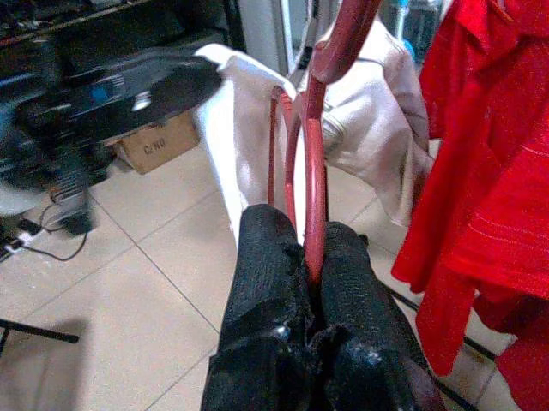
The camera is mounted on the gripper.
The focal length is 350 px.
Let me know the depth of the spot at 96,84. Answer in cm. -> I'd say 14.7 cm.
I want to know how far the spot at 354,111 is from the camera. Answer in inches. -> Estimated at 19.0 in.
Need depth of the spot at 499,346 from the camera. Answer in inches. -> It's roughly 34.5 in from the lens.
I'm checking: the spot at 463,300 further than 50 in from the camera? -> no
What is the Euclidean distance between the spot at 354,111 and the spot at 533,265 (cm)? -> 27.9 cm
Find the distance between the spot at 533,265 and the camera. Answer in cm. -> I'd estimate 33.1 cm.
